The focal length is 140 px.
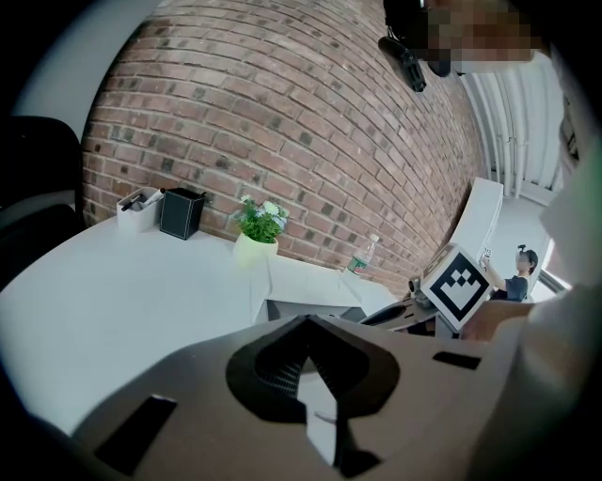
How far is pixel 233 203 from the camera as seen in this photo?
1.356ft

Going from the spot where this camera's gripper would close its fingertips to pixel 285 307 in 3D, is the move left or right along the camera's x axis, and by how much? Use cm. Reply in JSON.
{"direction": "left", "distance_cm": 4.3}

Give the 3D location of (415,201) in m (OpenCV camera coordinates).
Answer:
(0.604, -0.229, 0.636)

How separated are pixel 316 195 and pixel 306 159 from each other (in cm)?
12.9

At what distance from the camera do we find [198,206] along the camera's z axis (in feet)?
1.11

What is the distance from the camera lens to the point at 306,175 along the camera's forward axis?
0.44 metres

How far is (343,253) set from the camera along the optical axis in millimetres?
631

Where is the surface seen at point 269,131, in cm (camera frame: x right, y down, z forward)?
(-10.2, -33.7, 35.2)

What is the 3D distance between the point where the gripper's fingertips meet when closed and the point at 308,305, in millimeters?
183

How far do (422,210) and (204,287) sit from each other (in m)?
1.04

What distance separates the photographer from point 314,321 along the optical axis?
94mm

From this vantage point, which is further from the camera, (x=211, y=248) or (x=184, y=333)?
(x=211, y=248)

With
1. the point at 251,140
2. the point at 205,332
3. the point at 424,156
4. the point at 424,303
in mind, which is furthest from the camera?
the point at 424,156

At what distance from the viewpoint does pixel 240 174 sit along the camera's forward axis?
38.4cm

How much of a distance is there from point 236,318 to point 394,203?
0.74 meters

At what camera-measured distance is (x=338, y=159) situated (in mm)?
445

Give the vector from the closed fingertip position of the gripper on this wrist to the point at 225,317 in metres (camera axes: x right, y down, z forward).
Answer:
(-0.143, 0.073, 0.100)

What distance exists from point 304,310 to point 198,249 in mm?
309

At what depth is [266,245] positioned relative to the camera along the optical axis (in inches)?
14.60

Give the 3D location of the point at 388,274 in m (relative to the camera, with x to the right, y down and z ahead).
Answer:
(0.543, 0.201, 0.826)

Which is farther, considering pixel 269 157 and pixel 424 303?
pixel 269 157

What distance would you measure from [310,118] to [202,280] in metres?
0.54

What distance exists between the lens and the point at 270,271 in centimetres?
27.3

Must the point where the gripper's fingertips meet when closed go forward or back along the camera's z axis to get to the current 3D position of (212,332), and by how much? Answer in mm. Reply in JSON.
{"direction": "forward", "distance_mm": 64}

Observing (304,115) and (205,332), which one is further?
(304,115)

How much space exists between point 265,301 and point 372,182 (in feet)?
1.89

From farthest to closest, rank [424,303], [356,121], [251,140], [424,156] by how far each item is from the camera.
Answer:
[424,156] > [356,121] > [251,140] > [424,303]
